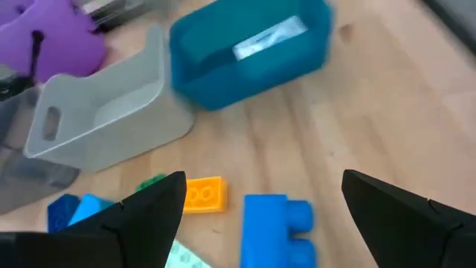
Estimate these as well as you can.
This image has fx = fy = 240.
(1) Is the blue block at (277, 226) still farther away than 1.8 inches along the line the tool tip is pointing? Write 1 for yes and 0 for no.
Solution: 1
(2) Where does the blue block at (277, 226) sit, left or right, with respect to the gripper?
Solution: Right.
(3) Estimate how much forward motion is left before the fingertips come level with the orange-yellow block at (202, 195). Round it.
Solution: 5 inches.
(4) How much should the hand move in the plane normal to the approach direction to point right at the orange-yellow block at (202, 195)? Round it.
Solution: Left by 2 inches, then down by 3 inches.
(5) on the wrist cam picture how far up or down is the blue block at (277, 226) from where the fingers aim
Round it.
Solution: Down by 3 inches.
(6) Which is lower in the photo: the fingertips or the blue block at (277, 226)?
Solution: The blue block at (277, 226).
